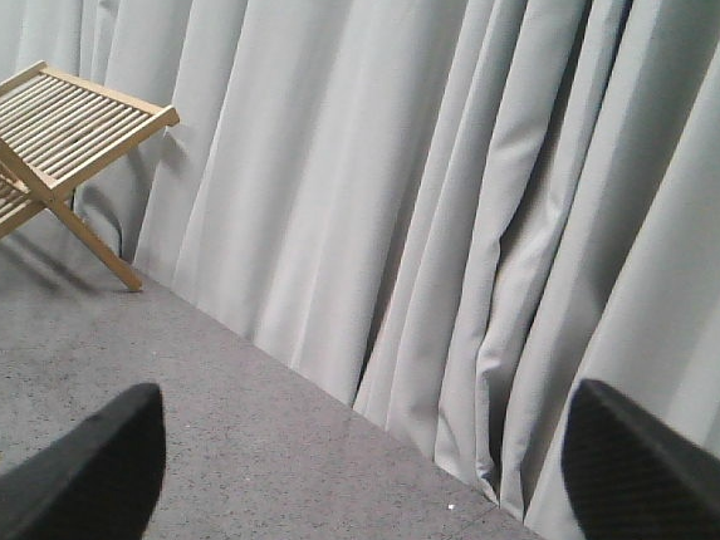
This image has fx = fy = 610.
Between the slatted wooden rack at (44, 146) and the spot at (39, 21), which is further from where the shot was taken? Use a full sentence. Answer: Of the two, the spot at (39, 21) and the slatted wooden rack at (44, 146), the farther is the spot at (39, 21).
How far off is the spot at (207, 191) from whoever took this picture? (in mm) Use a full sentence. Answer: In this image, the depth of the spot at (207, 191) is roughly 887 mm.
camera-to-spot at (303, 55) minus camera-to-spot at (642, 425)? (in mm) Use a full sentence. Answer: The camera's distance to the spot at (303, 55) is greater than its distance to the spot at (642, 425) by 698 mm.
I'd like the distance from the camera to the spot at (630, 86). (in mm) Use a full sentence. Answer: From where the picture was taken, the spot at (630, 86) is about 514 mm away.
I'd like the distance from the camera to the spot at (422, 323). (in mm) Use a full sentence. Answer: The image puts the spot at (422, 323) at a depth of 655 mm.
